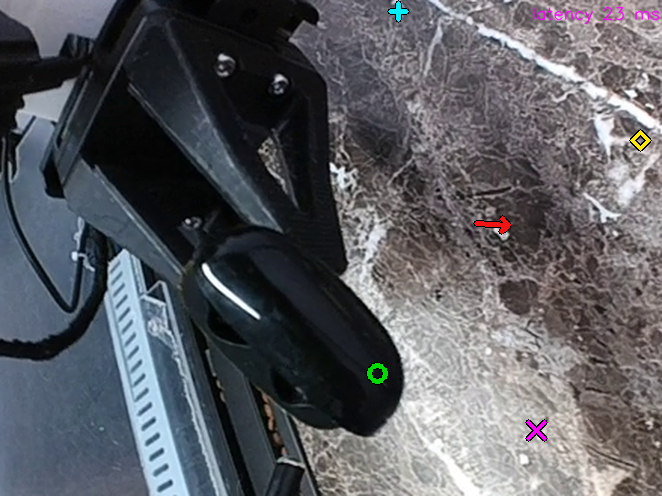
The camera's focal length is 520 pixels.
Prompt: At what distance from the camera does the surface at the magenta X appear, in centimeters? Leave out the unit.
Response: 18.8

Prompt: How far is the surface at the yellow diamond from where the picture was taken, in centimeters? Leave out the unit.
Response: 19.2

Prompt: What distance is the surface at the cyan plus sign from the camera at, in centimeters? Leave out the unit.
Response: 28.6

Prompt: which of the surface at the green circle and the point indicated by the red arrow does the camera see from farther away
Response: point indicated by the red arrow

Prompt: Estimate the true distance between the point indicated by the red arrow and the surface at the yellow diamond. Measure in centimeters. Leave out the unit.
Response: 7.1

